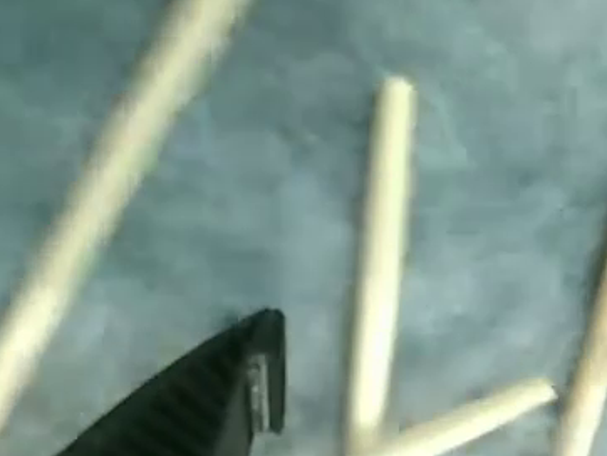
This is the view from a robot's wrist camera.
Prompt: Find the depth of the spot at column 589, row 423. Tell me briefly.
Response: About 13.8 centimeters.

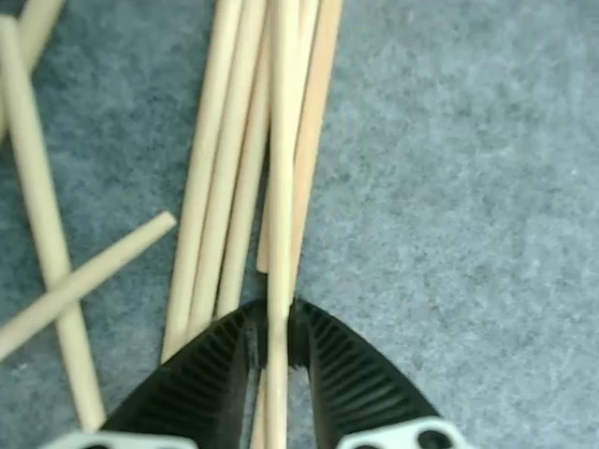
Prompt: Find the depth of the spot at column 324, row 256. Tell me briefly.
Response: About 13.3 centimeters.

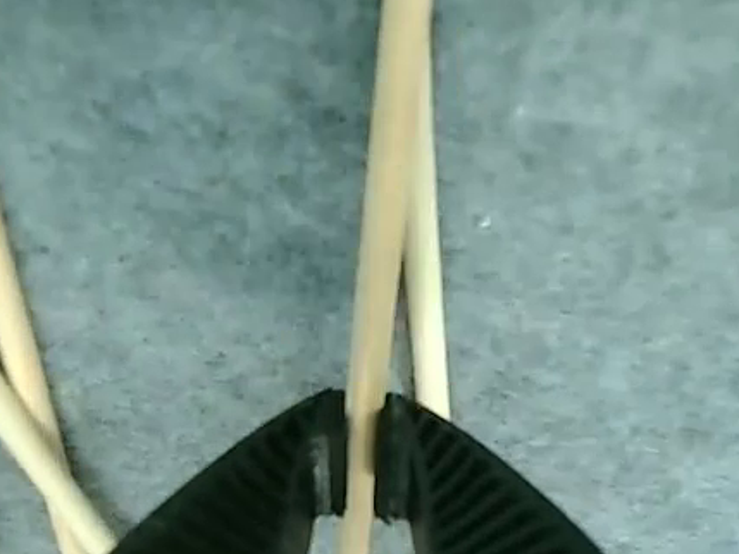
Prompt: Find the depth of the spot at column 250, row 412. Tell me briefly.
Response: About 15.4 centimeters.

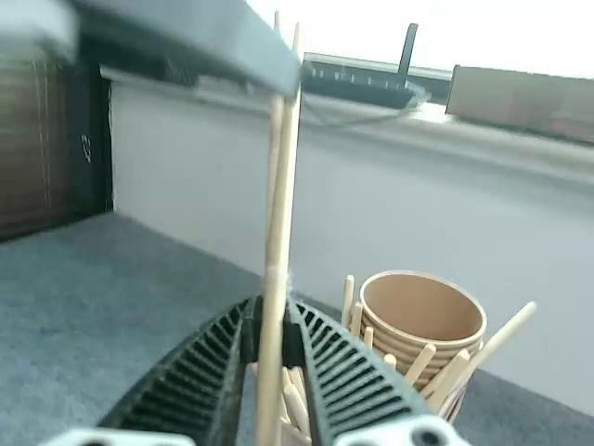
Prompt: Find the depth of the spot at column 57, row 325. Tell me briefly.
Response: About 51.6 centimeters.

